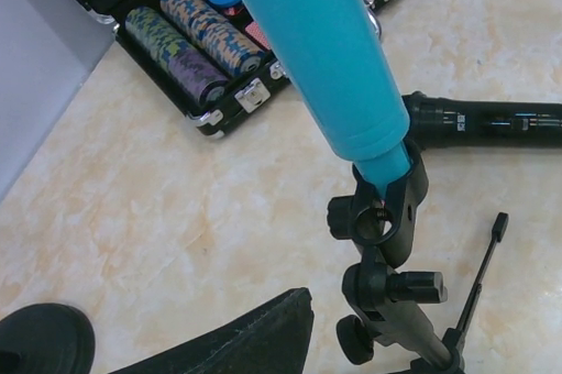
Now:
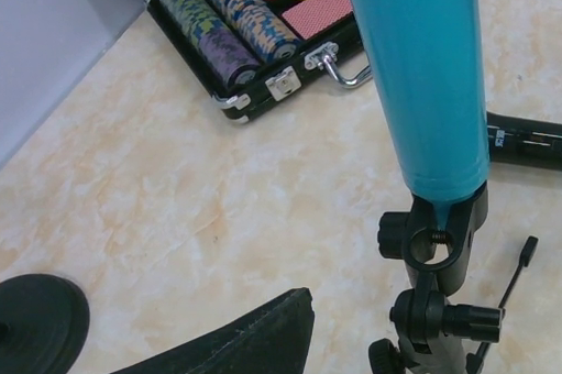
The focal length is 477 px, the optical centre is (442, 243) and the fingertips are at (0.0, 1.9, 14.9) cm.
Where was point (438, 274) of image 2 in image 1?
[382, 247]
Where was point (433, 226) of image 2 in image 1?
[377, 204]
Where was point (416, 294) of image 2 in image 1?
[362, 267]
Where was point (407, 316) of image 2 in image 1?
[354, 287]
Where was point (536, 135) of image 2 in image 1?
[496, 116]
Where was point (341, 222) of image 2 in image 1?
[321, 221]
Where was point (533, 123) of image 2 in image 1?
[494, 105]
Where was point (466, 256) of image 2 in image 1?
[409, 228]
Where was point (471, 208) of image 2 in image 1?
[406, 182]
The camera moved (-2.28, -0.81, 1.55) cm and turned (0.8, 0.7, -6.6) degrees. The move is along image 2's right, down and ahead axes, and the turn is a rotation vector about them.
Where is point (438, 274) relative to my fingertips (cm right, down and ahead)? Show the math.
Match in image 1: (382, 247)
Lens distortion: small
Corrected for the turn = (382, 247) rotated by (-0.8, -0.7, 6.6) degrees = (376, 246)
Parallax in x = 376 - 438 = -62 px
Pixels from centre = 376 - 442 = -66 px
Depth = (focal length × move right - pixels from centre × move ahead) / parallax = (477 × (-2.28) - (-66) × 1.55) / (-62) = (-1087.56 - (-102.3)) / (-62) = -985.26 / (-62) = 15.9 cm
Right of the camera = (x - centre x) × depth / focal length = (438 - 442) × 15.9 / 477 = -0.1 cm
Down from the camera = (y - centre y) × depth / focal length = (274 - 243) × 15.9 / 477 = 1.0 cm
From the fingertips = (right, down, depth) - fingertips = (-0.1, 1.0, 15.9) - (0.0, 1.9, 14.9) = (-0.1, -0.9, 1.0) cm
Between the fingers? maybe
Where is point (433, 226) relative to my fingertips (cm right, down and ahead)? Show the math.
Match in image 1: (377, 204)
Lens distortion: small
Corrected for the turn = (377, 204) rotated by (-0.8, -0.7, 6.6) degrees = (376, 203)
Parallax in x = 376 - 433 = -57 px
Pixels from centre = 376 - 442 = -66 px
Depth = (focal length × move right - pixels from centre × move ahead) / parallax = (477 × (-2.28) - (-66) × 1.55) / (-57) = (-1087.56 - (-102.3)) / (-57) = -985.26 / (-57) = 17.3 cm
Right of the camera = (x - centre x) × depth / focal length = (433 - 442) × 17.3 / 477 = -0.3 cm
Down from the camera = (y - centre y) × depth / focal length = (226 - 243) × 17.3 / 477 = -0.6 cm
From the fingertips = (right, down, depth) - fingertips = (-0.3, -0.6, 17.3) - (0.0, 1.9, 14.9) = (-0.3, -2.5, 2.4) cm
Between the fingers? no
